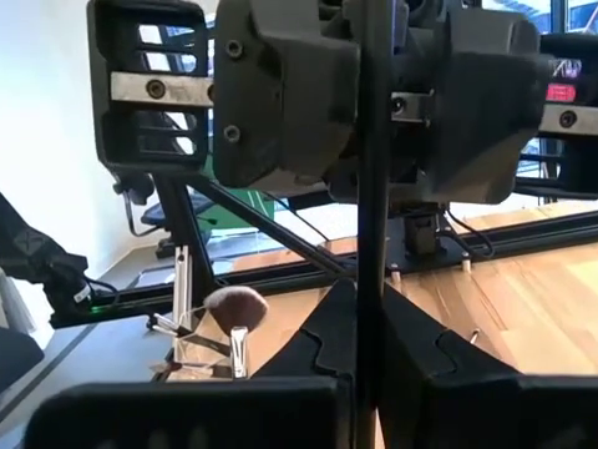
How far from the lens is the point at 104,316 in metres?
0.70

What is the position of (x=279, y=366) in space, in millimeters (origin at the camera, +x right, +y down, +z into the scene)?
(-3, 22, 62)

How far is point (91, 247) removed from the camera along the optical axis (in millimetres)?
3103

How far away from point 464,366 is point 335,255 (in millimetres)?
592

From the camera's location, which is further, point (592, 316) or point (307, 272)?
point (307, 272)

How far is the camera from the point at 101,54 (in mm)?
132

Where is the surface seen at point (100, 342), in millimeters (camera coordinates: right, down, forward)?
(-1106, 659, 2319)

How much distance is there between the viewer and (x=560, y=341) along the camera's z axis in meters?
0.41

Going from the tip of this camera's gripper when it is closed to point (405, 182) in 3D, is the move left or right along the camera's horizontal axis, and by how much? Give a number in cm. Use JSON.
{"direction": "right", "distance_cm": 2.3}

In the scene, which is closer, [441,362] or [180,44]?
[441,362]

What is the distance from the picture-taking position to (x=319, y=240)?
32.90 inches

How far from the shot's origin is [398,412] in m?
0.07

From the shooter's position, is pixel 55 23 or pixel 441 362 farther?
pixel 55 23

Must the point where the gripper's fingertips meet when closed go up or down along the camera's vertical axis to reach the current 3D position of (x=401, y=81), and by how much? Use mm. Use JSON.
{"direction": "up", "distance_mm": 68}

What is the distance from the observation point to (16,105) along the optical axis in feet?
8.58

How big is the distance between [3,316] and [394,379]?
5.878 feet

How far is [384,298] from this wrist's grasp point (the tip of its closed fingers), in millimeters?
20

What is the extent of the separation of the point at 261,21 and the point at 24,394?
2.43m

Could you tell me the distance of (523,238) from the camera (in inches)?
23.59

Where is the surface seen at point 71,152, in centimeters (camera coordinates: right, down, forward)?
(-159.5, -50.6, 293.3)

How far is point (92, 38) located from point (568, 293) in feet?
1.80

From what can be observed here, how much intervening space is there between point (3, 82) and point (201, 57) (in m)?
3.09

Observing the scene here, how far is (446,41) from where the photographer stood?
0.359ft

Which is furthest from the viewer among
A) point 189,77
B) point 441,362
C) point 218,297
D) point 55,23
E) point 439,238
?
point 55,23

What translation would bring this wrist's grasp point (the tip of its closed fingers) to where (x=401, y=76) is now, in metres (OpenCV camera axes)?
(0.018, -0.070, 0.030)

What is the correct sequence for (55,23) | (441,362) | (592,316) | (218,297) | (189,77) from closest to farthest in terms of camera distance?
1. (441,362)
2. (189,77)
3. (218,297)
4. (592,316)
5. (55,23)

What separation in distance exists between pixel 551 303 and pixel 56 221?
3085 millimetres
